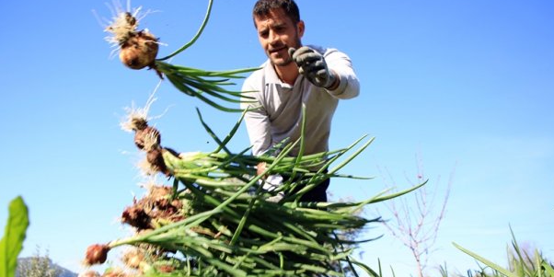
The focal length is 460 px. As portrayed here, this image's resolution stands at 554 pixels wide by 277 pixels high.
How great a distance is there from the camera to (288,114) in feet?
6.94

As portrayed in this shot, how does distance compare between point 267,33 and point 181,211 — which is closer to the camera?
point 181,211

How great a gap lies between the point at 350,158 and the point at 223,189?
0.34 metres

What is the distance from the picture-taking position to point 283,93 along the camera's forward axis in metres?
2.09

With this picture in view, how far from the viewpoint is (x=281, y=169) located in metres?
1.20

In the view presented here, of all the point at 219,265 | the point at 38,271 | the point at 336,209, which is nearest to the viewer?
the point at 219,265

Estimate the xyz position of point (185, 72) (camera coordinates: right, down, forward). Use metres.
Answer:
(-0.24, -0.18, 1.23)

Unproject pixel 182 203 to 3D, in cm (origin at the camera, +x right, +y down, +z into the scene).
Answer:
(-24, 17, 119)

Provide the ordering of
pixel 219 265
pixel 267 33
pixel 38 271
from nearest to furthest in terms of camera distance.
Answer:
1. pixel 219 265
2. pixel 267 33
3. pixel 38 271

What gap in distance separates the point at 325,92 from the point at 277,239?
1.08m

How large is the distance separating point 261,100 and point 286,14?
423 millimetres

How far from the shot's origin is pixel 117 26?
1.16 meters

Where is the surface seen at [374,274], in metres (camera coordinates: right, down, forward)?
(0.24, 0.33, 1.11)

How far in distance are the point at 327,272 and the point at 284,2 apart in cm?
150

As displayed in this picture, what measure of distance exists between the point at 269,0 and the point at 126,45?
4.01 ft

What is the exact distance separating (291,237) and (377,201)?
23 centimetres

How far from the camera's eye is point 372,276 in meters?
1.11

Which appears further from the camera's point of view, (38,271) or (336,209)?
(38,271)

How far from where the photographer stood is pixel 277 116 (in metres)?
2.12

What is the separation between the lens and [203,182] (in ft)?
3.78

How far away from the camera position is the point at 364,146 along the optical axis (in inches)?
47.5

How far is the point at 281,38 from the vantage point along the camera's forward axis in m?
2.03

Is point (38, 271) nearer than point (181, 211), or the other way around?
point (181, 211)
